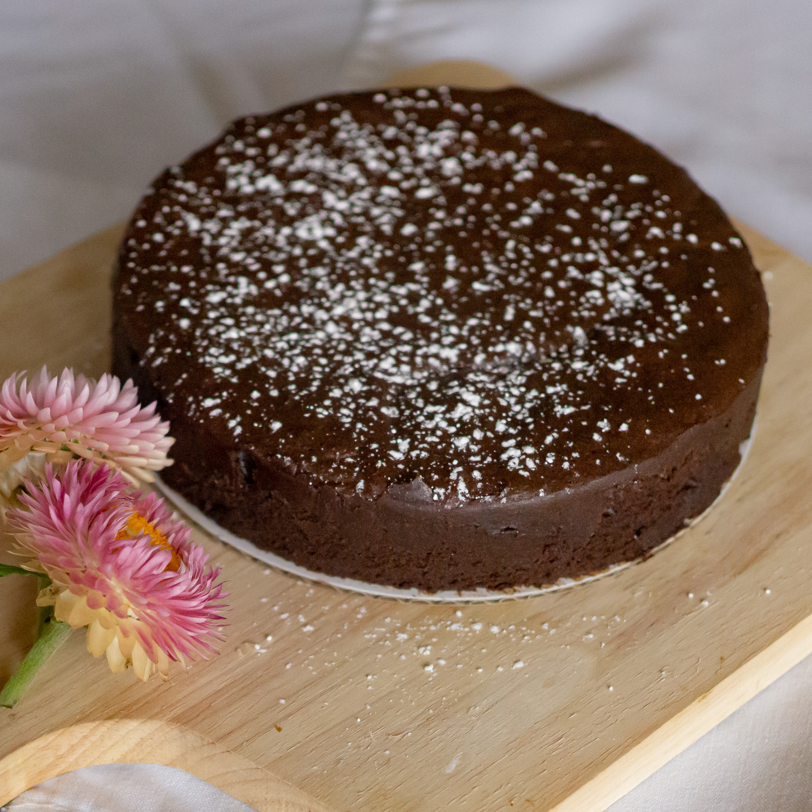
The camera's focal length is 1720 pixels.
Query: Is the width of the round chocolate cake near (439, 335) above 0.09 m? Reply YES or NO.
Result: YES.
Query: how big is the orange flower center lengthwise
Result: It's 0.019 m long.
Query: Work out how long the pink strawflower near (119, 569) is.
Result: Roughly 0.066 m.
